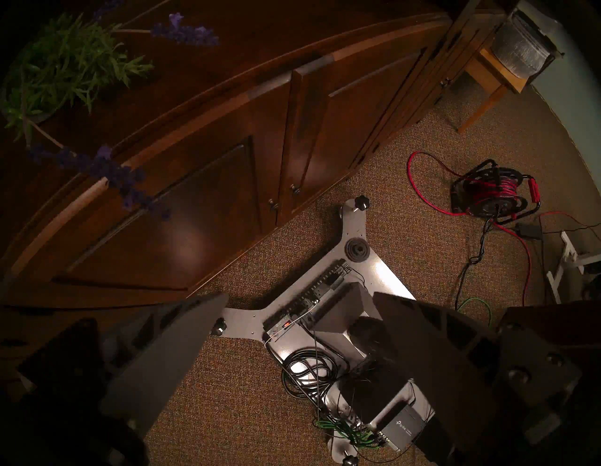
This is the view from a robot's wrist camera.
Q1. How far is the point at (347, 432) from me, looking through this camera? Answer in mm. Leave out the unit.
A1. 680

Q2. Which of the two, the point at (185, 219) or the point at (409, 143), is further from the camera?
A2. point at (409, 143)

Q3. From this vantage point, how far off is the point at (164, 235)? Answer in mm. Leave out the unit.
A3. 322

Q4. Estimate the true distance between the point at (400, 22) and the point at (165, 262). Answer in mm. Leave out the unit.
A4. 559

